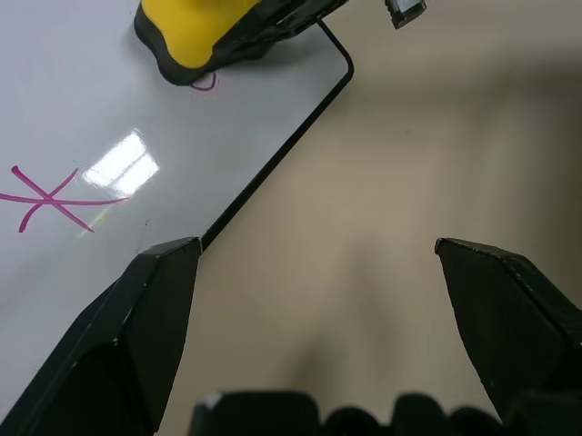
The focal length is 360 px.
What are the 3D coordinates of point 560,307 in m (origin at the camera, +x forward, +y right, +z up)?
(0.063, 0.048, -0.016)

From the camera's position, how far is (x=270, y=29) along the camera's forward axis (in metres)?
0.16

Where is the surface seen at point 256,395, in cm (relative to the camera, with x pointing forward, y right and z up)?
(5.4, -0.5, -2.7)

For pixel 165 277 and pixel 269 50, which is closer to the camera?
pixel 165 277

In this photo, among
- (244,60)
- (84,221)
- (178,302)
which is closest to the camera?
(178,302)

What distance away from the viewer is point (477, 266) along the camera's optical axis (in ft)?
0.27

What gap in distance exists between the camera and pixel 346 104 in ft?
0.75

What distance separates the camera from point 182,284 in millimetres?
87

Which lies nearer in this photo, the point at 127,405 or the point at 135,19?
the point at 127,405

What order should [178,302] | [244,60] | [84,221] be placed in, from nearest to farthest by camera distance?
[178,302] → [84,221] → [244,60]

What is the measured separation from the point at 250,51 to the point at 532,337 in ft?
0.55

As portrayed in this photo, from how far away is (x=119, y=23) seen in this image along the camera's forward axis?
0.545 feet

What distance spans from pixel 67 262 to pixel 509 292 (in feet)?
0.48

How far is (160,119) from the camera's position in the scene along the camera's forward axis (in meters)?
0.17

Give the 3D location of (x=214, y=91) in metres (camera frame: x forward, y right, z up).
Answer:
(0.183, -0.039, 0.066)

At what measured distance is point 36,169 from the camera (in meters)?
0.14

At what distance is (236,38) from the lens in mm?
156

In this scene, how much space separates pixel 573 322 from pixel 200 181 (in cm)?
14.7

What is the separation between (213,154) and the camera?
17.6cm

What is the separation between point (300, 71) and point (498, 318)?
18.2 cm

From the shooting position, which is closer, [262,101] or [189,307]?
[189,307]

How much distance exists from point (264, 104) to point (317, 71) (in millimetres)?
49

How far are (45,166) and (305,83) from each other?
5.65 inches
